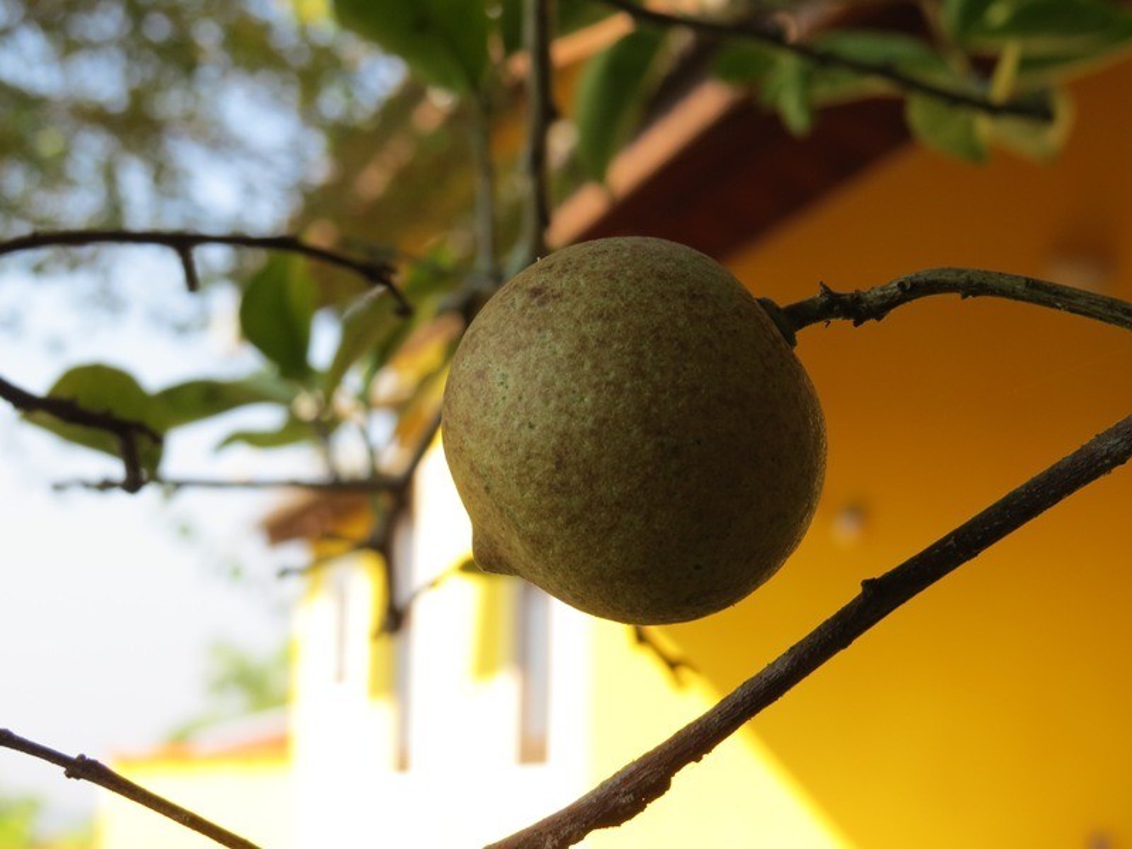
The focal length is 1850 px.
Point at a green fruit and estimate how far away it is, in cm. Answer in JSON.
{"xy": [633, 433], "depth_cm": 26.8}
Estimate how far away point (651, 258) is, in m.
0.279
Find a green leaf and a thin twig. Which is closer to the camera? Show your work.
Green leaf: at (611, 98), depth: about 49.2 cm
Thin twig: at (245, 486), depth: about 40.3 cm
Depths: 40.3 < 49.2
Closer: thin twig
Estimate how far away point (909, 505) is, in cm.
48.7
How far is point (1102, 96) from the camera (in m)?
0.600
